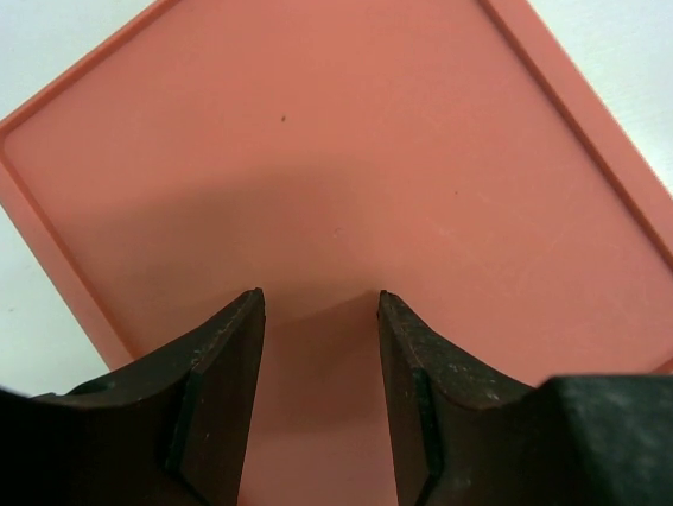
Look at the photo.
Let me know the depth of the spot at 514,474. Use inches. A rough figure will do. about 2 in
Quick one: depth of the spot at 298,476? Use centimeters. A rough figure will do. about 15 cm
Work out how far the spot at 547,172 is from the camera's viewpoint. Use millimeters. about 149 mm
